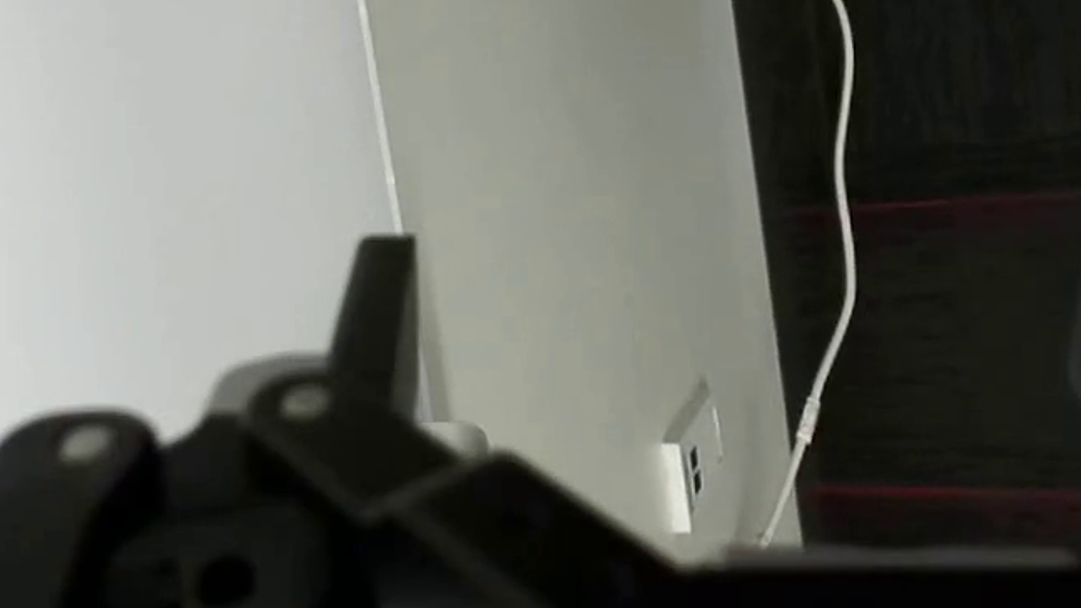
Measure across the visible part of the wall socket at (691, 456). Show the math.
True span ≈ 11.1 cm
Edges: (691, 391), (691, 532)
Span in pixels = 532 − 391 = 141 px
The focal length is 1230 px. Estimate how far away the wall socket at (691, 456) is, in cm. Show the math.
Depth = focal length × true span / span in pixels = 1230 × 11.1 / 141 = 96.8 cm
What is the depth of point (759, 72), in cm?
139.0
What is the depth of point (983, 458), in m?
1.37
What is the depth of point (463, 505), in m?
0.09
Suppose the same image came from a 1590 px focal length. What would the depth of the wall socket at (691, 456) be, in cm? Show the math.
Depth = focal length × true span / span in pixels = 1590 × 11.1 / 141 = 125.2 cm
